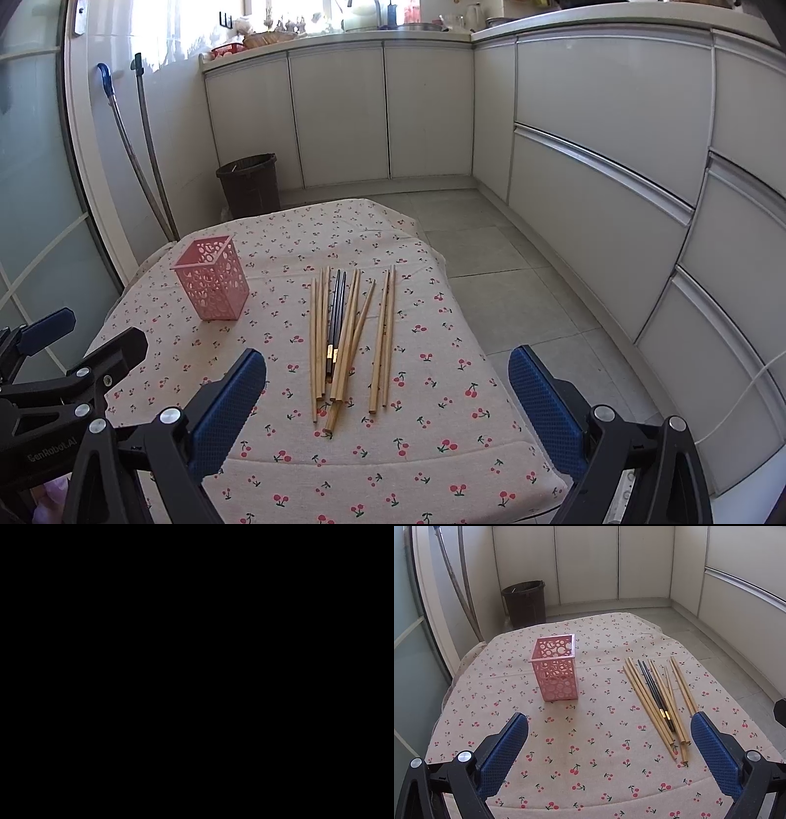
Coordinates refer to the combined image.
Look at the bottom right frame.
What would the pink holder @ (556, 672) measure tip to tip? Roughly is fine.
Answer: roughly 0.12 meters
distance from camera to the table @ (598, 772)? Roughly is fine.
Answer: roughly 0.25 meters
